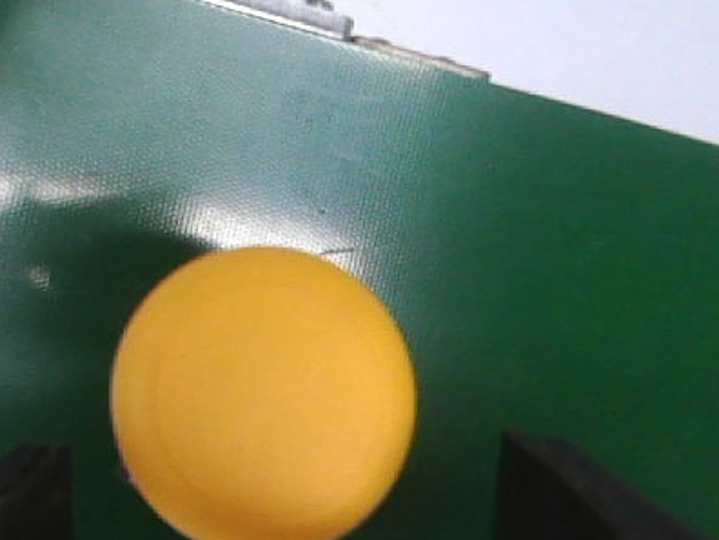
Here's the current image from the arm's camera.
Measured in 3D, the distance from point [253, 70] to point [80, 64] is 3.5 cm.
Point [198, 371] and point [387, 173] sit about 8.1 cm from each other.
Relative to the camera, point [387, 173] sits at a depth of 19.2 cm.
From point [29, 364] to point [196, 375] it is 6.6 cm.
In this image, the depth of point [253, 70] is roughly 18.4 cm.
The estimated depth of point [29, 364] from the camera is 17.5 cm.
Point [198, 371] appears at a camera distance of 12.5 cm.
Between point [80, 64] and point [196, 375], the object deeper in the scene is point [80, 64].
